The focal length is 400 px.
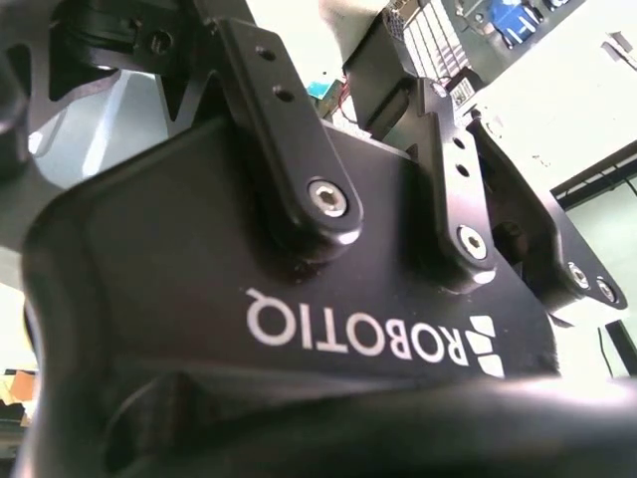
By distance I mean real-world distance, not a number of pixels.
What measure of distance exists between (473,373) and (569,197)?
189.0 cm

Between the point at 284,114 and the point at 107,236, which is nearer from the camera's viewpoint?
the point at 107,236

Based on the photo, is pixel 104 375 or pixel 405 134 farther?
pixel 405 134

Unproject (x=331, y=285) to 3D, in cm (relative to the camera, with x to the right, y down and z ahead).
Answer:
(0.3, 0.9, 7.5)

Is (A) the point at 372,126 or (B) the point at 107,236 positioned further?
(A) the point at 372,126

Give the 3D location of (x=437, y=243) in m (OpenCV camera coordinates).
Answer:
(0.027, 0.001, 0.086)

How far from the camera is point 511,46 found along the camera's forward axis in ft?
0.62

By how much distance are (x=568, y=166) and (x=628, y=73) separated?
0.498ft

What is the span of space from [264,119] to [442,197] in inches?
1.78

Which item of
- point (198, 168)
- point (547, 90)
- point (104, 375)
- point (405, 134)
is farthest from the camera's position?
point (547, 90)

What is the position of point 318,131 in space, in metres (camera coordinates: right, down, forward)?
(0.001, -0.023, 0.086)

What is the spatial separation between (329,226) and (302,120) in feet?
0.09

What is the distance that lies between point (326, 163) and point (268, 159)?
13 mm

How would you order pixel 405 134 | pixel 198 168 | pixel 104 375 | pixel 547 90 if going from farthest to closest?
pixel 547 90 > pixel 405 134 > pixel 198 168 > pixel 104 375

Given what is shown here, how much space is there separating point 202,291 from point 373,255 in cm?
3.7

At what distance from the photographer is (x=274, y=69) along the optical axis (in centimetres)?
9.1

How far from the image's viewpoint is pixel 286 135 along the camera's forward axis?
0.08 meters

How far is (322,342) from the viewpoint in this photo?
0.223 feet

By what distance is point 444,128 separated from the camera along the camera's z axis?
0.11m

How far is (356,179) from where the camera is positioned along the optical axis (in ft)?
0.31

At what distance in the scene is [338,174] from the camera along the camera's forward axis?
0.265 feet

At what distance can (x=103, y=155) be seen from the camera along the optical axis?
26.5cm

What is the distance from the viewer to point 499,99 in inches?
7.17
